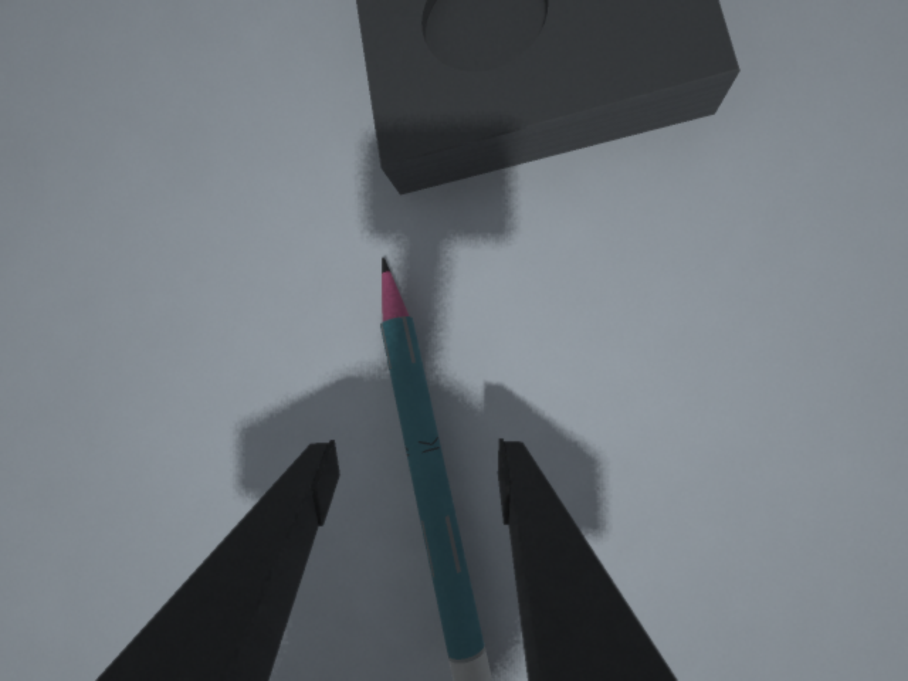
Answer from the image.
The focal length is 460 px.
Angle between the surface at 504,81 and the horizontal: 0°
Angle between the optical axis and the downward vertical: 14°
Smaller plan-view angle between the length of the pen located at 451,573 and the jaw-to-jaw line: 77°
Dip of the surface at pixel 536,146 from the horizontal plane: 90°
